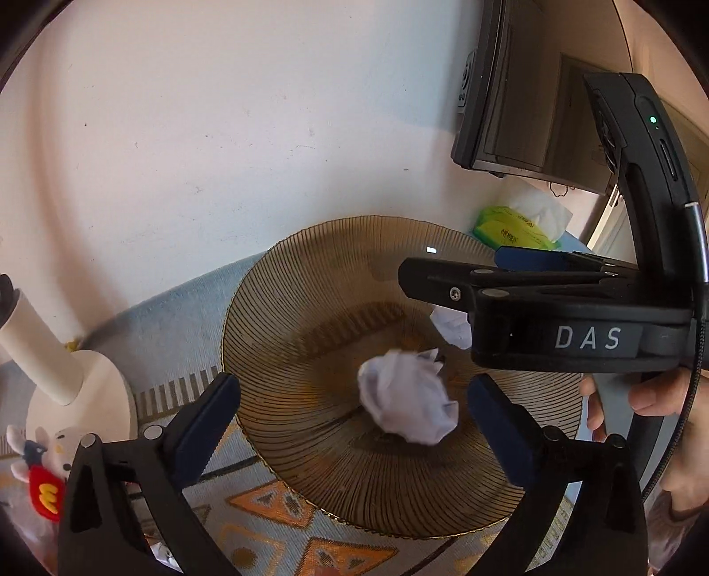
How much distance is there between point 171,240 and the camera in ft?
0.66

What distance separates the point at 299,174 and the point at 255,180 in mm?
42

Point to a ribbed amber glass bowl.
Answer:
(310, 310)

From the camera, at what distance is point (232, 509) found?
118 millimetres

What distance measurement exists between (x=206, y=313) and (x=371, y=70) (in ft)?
0.89

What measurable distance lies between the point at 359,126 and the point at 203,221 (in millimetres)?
171

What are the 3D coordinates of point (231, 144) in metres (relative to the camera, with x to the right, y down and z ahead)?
(-0.097, -0.123, 0.178)

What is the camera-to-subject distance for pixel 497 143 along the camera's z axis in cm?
23.3

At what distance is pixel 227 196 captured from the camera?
0.680 feet

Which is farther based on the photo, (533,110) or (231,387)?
(533,110)

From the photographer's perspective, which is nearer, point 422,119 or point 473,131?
point 473,131

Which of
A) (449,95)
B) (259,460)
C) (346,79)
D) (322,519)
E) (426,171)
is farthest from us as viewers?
(426,171)

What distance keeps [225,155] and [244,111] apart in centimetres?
3.9

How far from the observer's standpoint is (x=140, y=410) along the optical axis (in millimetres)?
147

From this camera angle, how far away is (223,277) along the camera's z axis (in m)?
0.25

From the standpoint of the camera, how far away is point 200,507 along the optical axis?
0.373 feet

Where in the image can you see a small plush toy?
(40, 461)

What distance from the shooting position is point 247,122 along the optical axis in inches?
6.82

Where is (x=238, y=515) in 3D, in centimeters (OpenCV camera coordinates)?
(-6.9, 13.1, 11.6)
